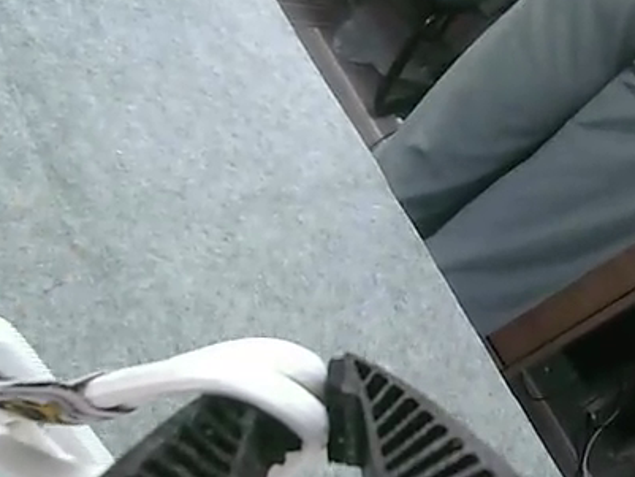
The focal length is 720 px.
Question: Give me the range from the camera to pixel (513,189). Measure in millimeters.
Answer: Looks like 987 millimeters.

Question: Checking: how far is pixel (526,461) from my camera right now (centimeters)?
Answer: About 56 centimeters from the camera.

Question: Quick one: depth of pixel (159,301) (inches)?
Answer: 19 inches.

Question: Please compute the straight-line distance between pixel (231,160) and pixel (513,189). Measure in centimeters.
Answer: I get 53 centimeters.

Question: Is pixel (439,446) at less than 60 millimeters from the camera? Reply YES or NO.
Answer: NO.

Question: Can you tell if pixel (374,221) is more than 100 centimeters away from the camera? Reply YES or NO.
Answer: NO.

